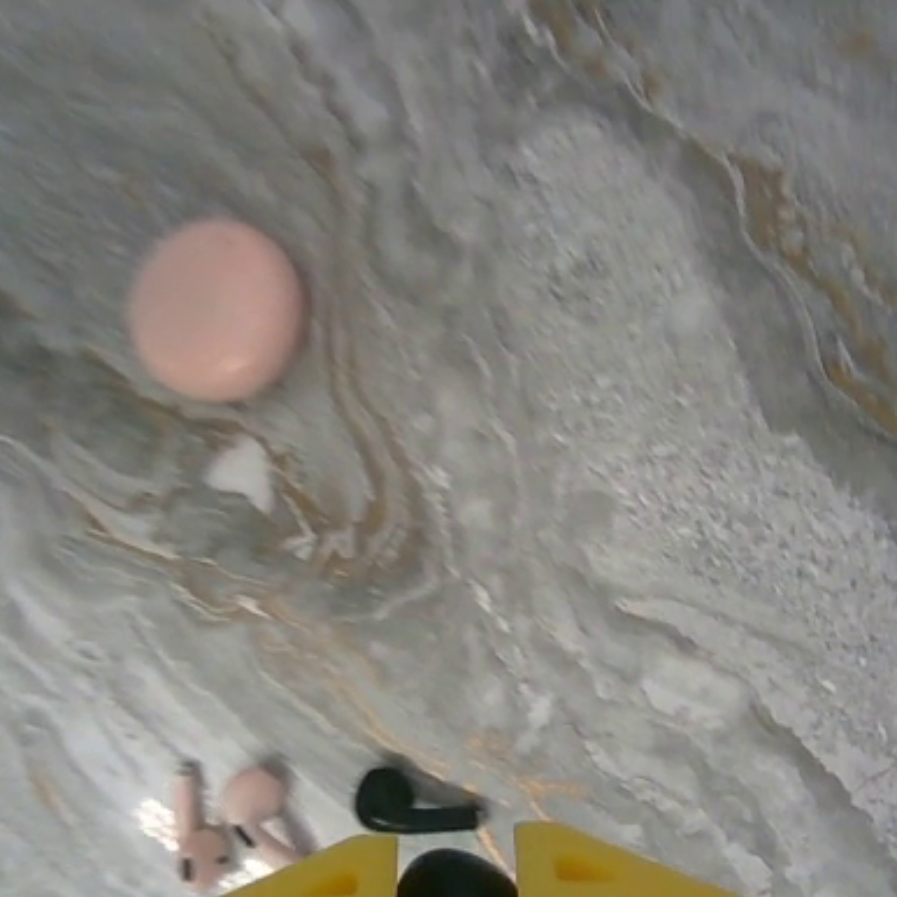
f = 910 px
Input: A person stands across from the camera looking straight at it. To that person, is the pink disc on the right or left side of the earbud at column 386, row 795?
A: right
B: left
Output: A
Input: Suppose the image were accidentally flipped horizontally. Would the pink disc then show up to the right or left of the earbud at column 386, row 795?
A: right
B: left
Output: A
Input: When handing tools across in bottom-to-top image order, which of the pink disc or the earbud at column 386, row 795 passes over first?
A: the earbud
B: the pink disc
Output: A
